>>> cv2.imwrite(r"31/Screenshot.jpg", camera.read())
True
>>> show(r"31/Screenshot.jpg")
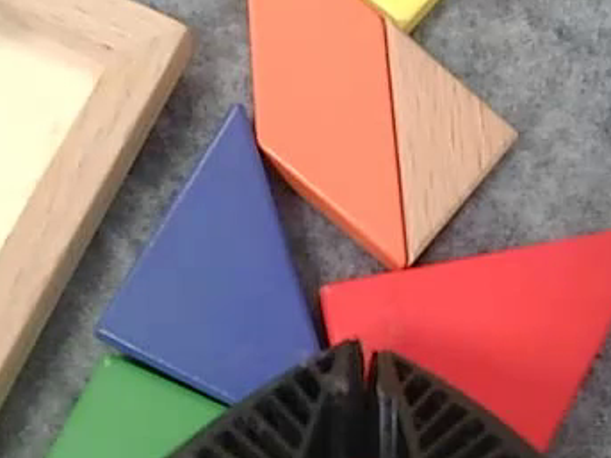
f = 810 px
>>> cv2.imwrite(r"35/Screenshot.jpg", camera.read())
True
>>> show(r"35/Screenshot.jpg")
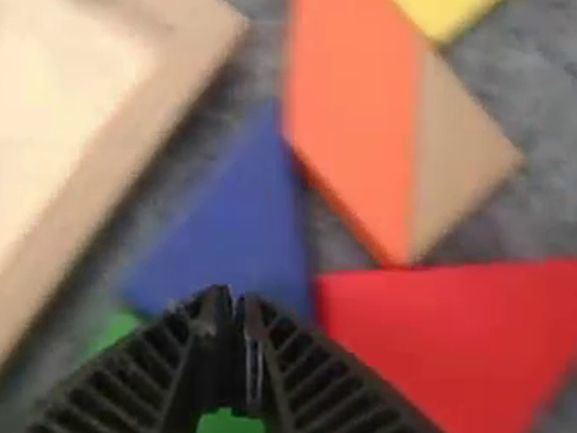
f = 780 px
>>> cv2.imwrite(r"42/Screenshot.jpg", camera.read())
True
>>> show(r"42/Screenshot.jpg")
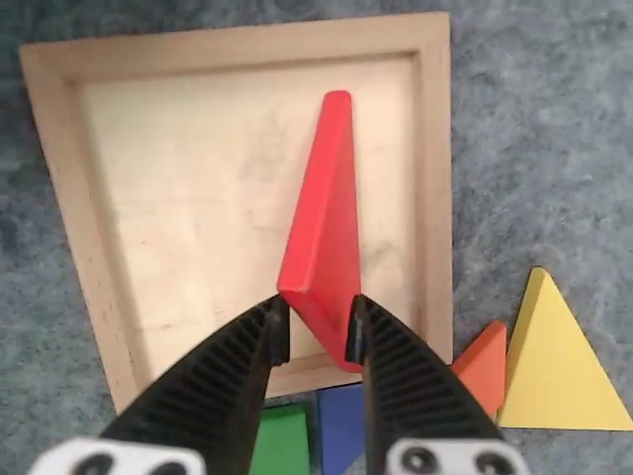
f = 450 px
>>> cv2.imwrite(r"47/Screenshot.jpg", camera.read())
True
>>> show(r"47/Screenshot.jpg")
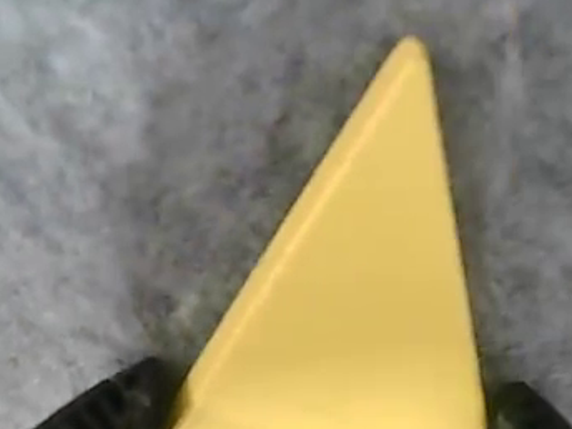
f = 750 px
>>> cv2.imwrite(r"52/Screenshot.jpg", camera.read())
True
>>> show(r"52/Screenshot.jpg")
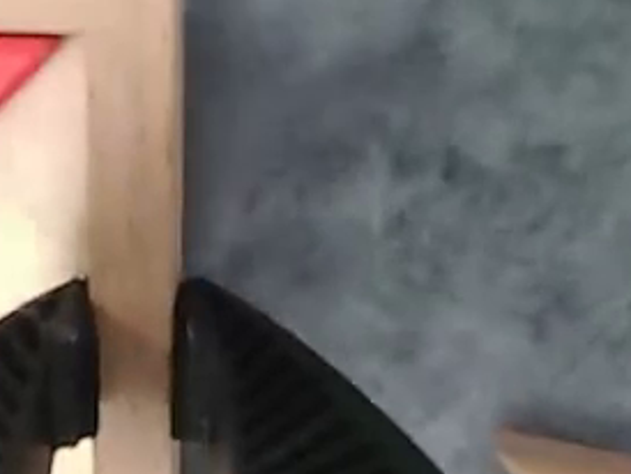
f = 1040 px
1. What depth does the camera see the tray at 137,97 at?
approx. 11.0 cm
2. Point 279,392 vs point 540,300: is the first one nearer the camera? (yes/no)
yes
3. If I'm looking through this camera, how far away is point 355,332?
approx. 13.8 cm
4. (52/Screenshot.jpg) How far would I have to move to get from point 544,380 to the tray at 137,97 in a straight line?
approx. 6.6 cm
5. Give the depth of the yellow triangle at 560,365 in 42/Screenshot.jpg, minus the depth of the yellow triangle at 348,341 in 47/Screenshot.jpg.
8.2 cm
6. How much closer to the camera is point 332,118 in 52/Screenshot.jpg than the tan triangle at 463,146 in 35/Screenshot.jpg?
3.5 cm
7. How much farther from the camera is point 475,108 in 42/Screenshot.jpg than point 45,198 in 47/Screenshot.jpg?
5.7 cm
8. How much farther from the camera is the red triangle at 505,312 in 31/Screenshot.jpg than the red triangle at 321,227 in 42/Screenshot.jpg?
2.4 cm
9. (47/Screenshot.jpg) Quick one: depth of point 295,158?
approx. 10.5 cm
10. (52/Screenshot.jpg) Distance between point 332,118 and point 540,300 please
approx. 3.5 cm
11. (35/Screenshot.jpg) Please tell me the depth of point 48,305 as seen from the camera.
approx. 14.4 cm
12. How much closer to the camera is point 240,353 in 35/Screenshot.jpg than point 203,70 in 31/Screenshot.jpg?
3.6 cm
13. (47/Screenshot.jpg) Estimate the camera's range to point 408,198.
approx. 9.9 cm
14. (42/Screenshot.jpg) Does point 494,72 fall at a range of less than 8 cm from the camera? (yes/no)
no
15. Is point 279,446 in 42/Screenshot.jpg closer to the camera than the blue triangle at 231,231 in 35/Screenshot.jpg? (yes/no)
no
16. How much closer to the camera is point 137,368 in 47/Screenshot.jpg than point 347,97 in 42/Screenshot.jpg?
3.8 cm
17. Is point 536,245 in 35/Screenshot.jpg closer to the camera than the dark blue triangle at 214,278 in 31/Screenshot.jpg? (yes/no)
no
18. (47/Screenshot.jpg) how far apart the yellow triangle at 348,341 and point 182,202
approx. 3.1 cm
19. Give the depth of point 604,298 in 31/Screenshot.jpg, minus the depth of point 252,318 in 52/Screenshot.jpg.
3.0 cm
